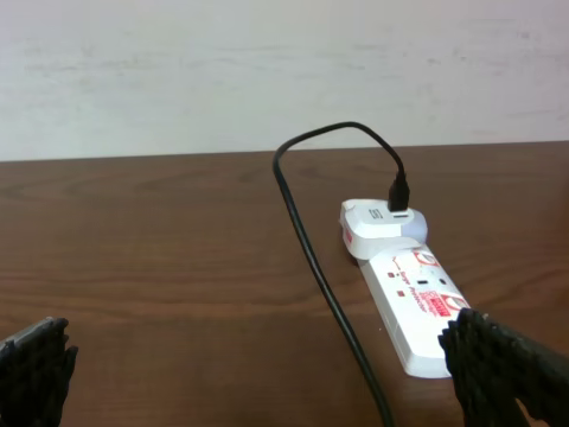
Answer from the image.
[request] camera distance: the spot at pixel (286, 254) less than the spot at pixel (530, 214)?
A) No
B) Yes
[reply] B) Yes
[request] am i right that the spot at pixel (224, 134) is further from camera than the spot at pixel (34, 400)
A) No
B) Yes
[reply] B) Yes
[request] Looking at this photo, what's the depth of the spot at pixel (70, 394)?
A) 255 mm
B) 526 mm
[reply] A) 255 mm
[request] Measure the spot at pixel (530, 214) to the spot at pixel (108, 83), straight line.
A) 866 mm
B) 577 mm
[reply] B) 577 mm
